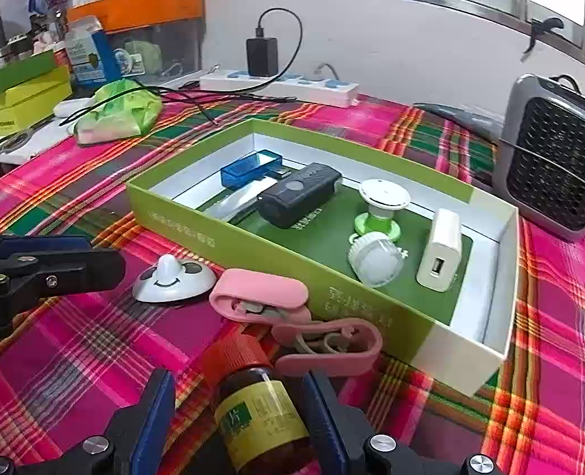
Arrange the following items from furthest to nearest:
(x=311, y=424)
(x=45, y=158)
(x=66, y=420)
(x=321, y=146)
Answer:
(x=45, y=158) > (x=321, y=146) > (x=66, y=420) > (x=311, y=424)

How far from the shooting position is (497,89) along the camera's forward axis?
0.533 meters

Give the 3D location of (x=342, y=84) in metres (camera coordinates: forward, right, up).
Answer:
(0.495, 0.083, 0.238)

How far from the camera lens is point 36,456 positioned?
9.9 cm

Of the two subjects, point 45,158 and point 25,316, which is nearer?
point 25,316

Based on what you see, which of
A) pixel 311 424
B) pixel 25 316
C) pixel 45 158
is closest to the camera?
pixel 311 424

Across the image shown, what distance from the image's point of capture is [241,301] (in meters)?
0.169

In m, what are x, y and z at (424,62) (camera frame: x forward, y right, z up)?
(0.572, 0.264, 0.343)

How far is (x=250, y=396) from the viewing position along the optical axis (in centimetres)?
10.9

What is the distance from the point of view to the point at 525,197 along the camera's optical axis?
0.262 metres

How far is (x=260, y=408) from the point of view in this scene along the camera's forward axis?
4.14 inches

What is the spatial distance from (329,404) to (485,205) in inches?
8.26

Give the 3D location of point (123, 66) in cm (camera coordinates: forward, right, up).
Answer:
(61.5, -33.9, 38.7)

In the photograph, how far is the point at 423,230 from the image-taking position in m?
0.242

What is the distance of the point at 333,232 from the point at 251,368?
0.131m

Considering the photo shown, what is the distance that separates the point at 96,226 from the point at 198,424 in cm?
17.8

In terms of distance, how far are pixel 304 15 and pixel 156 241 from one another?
61.8 centimetres

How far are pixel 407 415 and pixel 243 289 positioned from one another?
3.86 inches

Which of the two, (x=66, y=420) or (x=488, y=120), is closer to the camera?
(x=66, y=420)

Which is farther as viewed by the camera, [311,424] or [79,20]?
[79,20]

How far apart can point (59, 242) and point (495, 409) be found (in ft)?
0.788

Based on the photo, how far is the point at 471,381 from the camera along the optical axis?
13.6 centimetres

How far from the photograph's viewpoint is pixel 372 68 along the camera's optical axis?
622 mm
